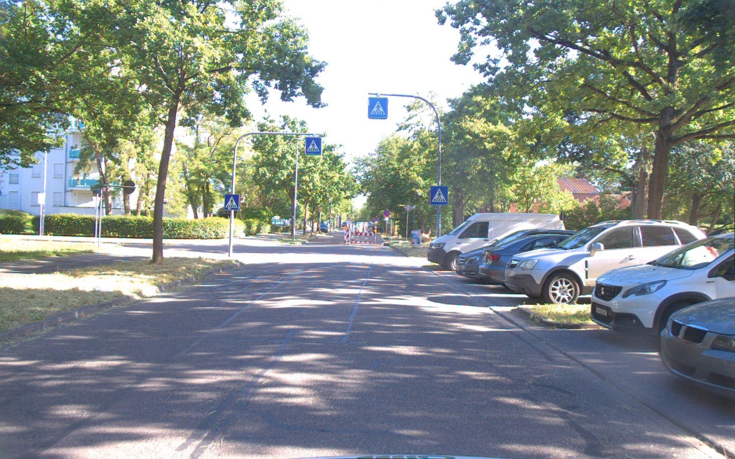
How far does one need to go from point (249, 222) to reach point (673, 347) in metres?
59.9

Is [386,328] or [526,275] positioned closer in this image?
[386,328]

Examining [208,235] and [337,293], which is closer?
[337,293]

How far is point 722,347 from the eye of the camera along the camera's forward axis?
5414 millimetres

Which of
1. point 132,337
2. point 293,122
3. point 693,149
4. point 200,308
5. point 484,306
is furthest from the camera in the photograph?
point 293,122

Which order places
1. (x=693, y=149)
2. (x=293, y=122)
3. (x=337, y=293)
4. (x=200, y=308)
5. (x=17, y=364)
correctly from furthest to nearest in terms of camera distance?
(x=293, y=122)
(x=693, y=149)
(x=337, y=293)
(x=200, y=308)
(x=17, y=364)

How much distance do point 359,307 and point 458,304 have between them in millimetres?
2273

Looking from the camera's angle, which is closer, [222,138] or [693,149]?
[693,149]

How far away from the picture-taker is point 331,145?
6253cm

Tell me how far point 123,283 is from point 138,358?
7.66 m

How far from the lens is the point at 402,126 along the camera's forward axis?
119ft

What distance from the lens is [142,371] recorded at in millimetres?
6393

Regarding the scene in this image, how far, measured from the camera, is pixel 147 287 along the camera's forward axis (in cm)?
1420

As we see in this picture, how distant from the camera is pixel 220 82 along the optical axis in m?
23.4

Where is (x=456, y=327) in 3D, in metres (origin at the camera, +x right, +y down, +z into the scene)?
(1.28, 1.49, 9.47)

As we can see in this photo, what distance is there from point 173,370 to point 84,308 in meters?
5.33

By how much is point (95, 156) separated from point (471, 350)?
181 feet

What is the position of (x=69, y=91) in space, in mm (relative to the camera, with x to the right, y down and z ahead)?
(-12102, -5103, 24632)

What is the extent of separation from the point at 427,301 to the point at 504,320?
249cm

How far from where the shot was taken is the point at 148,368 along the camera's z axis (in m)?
6.44

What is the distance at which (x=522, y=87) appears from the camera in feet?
70.2

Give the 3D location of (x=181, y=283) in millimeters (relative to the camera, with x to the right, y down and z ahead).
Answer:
(-5099, 1463, 16437)

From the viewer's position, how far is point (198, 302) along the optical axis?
1238 centimetres
